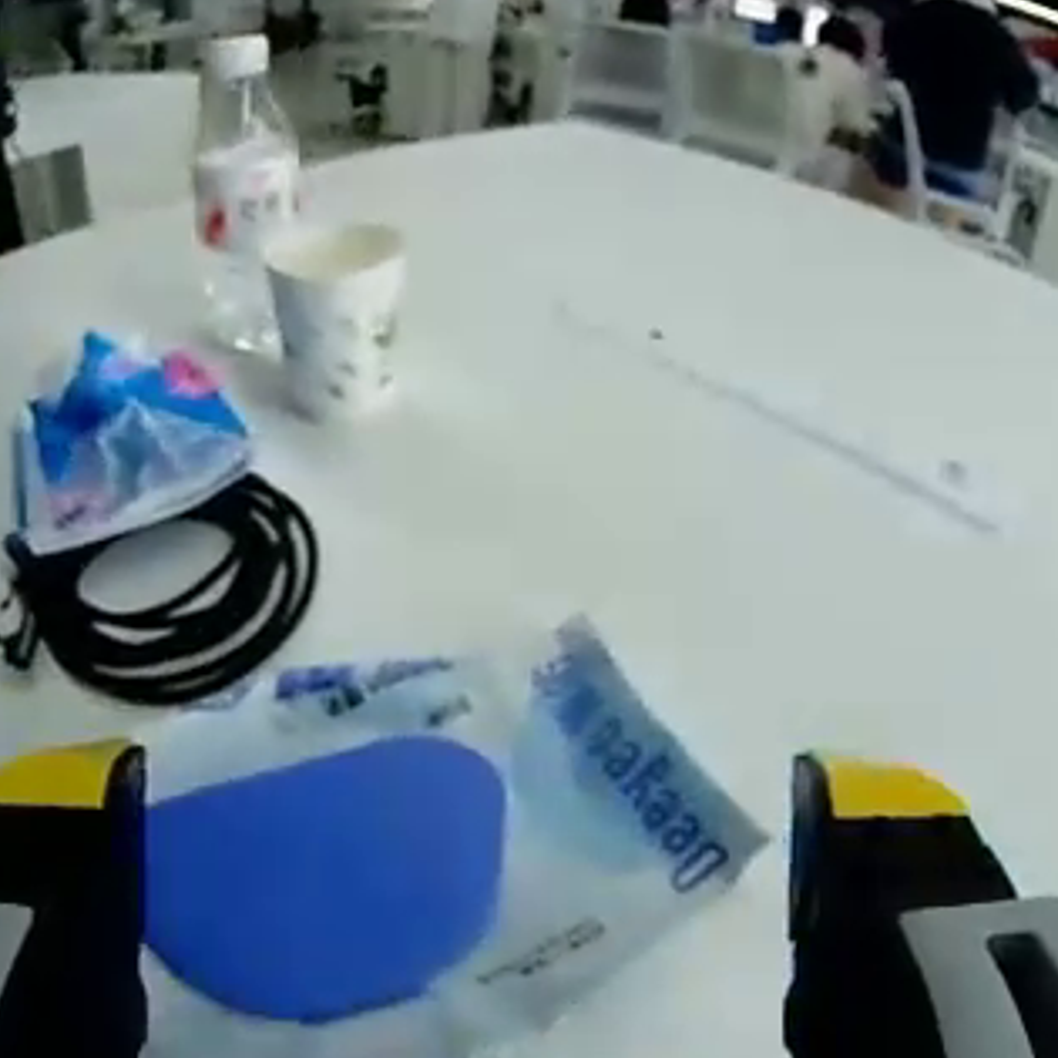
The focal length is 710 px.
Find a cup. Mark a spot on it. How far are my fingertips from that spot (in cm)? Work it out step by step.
Where the fingertips would meet: at (509, 735), depth ≈ 12.8 cm
Cup: at (350, 324), depth ≈ 30.6 cm
Forward = object depth - fingertip depth = 30.6 - 12.8 = 17.8 cm
Right of the fingertips ≈ -5.5 cm
Down from the fingertips ≈ -10.8 cm
Total distance = sqrt(forward^2 + right^2 + down^2) = sqrt(17.8^2 + (-5.5)^2 + (-10.8)^2) = 21.5 cm
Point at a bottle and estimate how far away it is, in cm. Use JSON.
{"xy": [246, 139], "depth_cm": 33.3}
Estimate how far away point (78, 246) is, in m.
0.568
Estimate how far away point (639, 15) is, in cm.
260.7
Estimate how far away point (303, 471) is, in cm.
31.0
